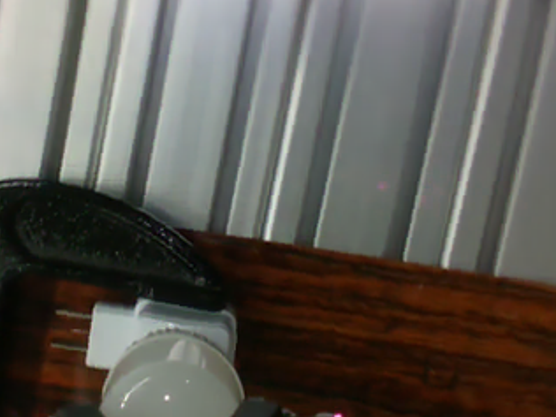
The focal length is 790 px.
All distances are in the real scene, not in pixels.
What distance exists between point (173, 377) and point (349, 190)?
0.504 feet

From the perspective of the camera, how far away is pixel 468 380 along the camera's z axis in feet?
1.221

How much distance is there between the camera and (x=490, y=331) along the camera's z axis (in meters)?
0.371

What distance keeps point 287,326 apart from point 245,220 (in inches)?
2.03

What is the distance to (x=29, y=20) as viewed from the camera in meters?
0.342

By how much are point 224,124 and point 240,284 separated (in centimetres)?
7.2

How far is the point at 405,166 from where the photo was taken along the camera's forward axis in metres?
0.362

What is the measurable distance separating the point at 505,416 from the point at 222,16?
219 millimetres

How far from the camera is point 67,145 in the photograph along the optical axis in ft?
1.142

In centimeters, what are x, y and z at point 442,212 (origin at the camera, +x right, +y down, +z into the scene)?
(7.3, 0.1, 36.6)

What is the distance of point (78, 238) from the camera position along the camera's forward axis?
1.113ft

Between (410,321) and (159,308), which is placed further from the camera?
(410,321)

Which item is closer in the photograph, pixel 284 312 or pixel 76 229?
pixel 76 229

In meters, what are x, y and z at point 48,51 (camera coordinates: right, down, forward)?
(-0.102, -0.070, 0.344)

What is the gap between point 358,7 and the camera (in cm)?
35.4

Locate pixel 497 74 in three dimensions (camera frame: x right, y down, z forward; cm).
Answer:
(9.5, -5.9, 36.2)

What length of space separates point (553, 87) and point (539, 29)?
1.02 inches

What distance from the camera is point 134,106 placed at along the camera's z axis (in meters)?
0.349

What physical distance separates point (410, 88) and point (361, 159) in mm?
37

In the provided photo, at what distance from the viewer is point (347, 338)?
366mm

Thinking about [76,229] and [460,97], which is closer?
[76,229]
